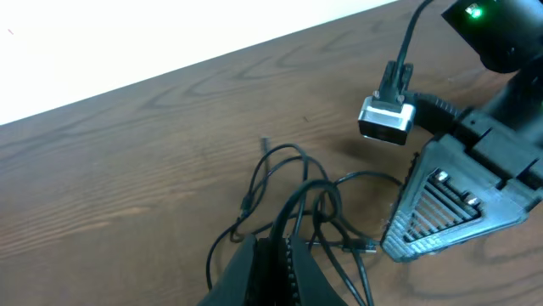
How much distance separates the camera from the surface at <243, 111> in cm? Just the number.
52
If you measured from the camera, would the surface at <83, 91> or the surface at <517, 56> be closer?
surface at <517, 56>
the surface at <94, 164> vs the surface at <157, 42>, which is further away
surface at <157, 42>
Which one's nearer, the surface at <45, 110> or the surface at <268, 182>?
surface at <268, 182>
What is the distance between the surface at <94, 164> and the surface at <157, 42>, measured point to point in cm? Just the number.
28
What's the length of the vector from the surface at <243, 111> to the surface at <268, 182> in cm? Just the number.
17
